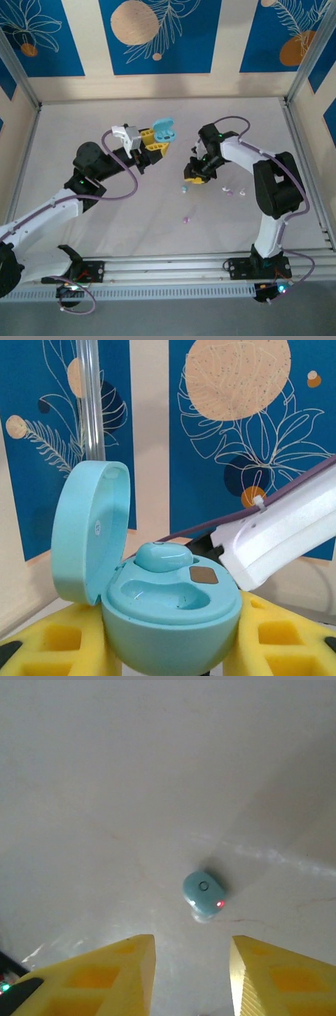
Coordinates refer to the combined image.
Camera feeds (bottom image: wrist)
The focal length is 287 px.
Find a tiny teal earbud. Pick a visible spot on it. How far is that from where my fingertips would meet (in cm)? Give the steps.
Where the fingertips would meet: at (192, 948), depth ≈ 9.4 cm
Tiny teal earbud: at (203, 893), depth ≈ 12.6 cm
Ahead = object depth − fingertip depth = 12.6 − 9.4 = 3.2 cm
Right of the fingertips ≈ 0.5 cm
Down from the fingertips ≈ -1.3 cm
Total distance = √(ahead² + right² + down²) = √(3.2² + 0.5² + (-1.3)²) = 3.5 cm
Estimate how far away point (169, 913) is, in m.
0.16
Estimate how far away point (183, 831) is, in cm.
13.1
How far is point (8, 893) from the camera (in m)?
0.29
